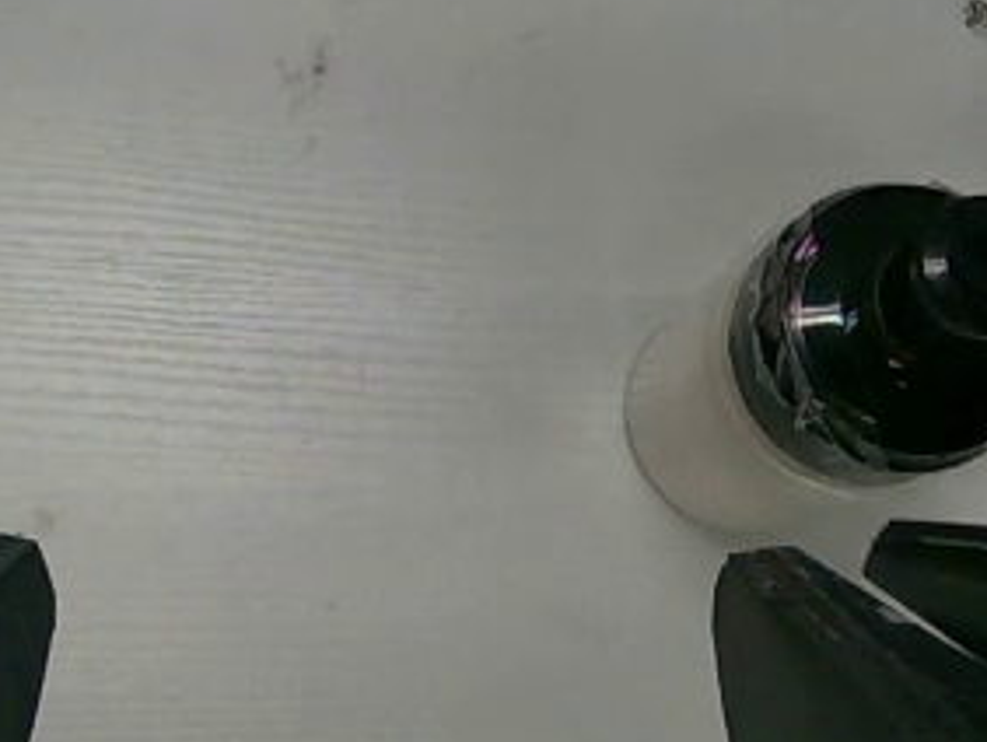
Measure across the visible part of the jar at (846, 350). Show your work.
Actual span ≈ 5.3 cm
Endpoints: (785, 228), (910, 478)
Span in pixels = sqrt((910 - 785)^2 + (478 - 228)^2) = 280 px
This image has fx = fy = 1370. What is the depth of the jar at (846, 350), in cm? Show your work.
Depth = focal length * actual span / span in pixels = 1370 * 5.3 / 280 = 25.9 cm
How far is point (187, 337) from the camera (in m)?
0.357
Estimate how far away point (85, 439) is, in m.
0.350
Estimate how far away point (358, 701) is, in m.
0.343
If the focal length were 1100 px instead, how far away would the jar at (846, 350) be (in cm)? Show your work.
Depth = focal length * actual span / span in pixels = 1100 * 5.3 / 280 = 20.8 cm
